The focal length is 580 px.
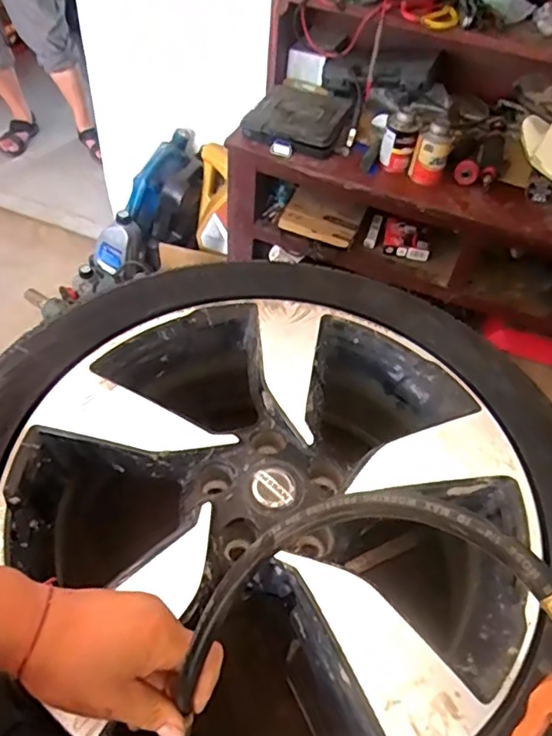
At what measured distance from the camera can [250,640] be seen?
69.5 cm

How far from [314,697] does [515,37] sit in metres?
1.127

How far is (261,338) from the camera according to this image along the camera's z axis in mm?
647

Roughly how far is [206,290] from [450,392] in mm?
308

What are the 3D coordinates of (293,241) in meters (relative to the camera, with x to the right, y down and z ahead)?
(0.037, -0.272, 1.248)

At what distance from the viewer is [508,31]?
106.7 cm

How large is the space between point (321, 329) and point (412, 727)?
40.8 centimetres

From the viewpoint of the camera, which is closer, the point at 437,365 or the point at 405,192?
the point at 437,365

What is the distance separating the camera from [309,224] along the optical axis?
1.229m

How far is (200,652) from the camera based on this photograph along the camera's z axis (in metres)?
0.358

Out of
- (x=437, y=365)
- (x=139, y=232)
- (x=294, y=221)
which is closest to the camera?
(x=437, y=365)

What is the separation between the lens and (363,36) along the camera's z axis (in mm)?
1144

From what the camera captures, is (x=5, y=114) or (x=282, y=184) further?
(x=5, y=114)

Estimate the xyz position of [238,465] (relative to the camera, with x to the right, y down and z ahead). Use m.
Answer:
(-0.036, 0.095, 0.563)

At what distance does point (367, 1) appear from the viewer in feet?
3.664

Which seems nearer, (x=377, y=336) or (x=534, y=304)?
(x=377, y=336)

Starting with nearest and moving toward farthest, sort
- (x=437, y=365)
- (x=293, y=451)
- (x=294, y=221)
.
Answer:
(x=293, y=451)
(x=437, y=365)
(x=294, y=221)

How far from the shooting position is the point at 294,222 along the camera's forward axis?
1236mm

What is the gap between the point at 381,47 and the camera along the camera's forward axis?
113.7cm

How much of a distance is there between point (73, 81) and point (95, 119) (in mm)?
146

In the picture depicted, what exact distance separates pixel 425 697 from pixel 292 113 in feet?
3.611

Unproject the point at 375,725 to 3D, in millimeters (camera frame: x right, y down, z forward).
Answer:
(72, 260, 420)

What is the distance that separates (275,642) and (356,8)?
44.64 inches
